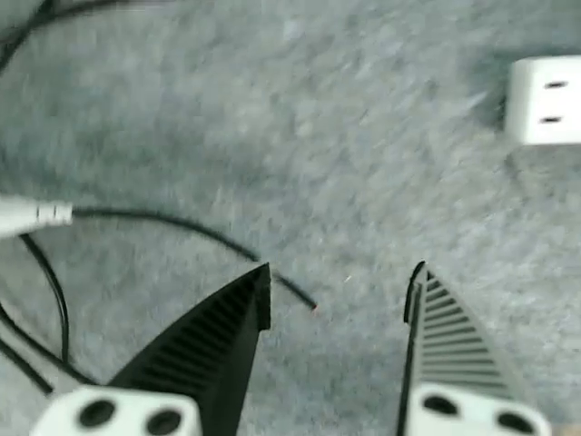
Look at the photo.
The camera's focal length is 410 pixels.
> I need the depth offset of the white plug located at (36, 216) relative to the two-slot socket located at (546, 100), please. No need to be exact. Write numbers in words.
Four centimetres
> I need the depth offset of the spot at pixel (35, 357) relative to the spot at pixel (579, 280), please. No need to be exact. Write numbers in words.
Six centimetres
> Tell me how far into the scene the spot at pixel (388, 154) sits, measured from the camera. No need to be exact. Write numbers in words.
Seventeen centimetres
